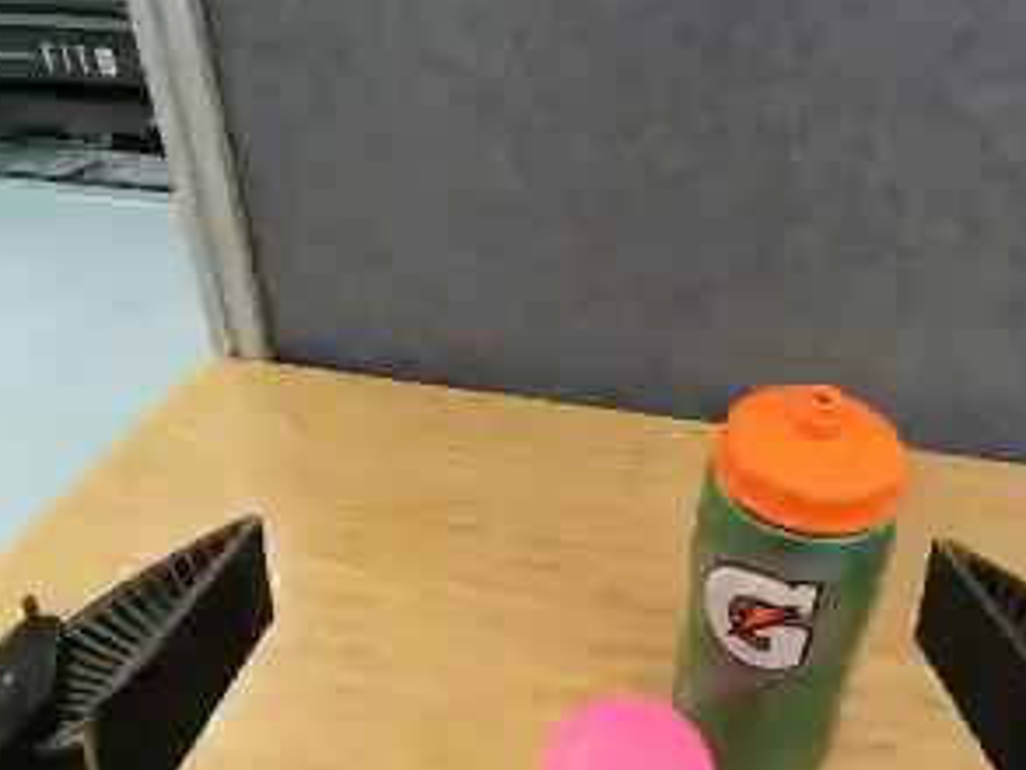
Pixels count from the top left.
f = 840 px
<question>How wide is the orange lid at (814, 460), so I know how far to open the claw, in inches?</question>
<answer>I'd say 3 inches.</answer>
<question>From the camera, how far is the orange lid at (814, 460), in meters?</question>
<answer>The camera is 0.29 meters from the orange lid at (814, 460).</answer>
